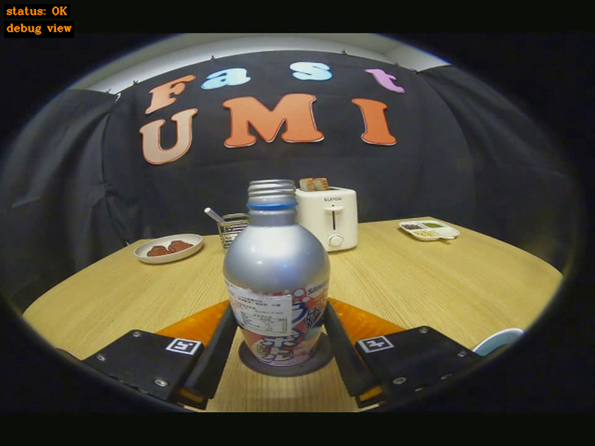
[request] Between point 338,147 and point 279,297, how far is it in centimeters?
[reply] 68 centimeters
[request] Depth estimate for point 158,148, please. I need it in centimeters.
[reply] 61 centimeters
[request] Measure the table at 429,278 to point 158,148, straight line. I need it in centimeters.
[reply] 93 centimeters
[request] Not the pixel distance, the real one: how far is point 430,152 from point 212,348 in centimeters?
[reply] 96 centimeters
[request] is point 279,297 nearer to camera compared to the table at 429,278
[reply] Yes
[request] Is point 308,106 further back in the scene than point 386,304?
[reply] Yes
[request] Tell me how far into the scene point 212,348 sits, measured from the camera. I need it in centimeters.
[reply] 7 centimeters
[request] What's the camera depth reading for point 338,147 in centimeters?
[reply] 66 centimeters
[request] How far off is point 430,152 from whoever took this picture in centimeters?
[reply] 68 centimeters
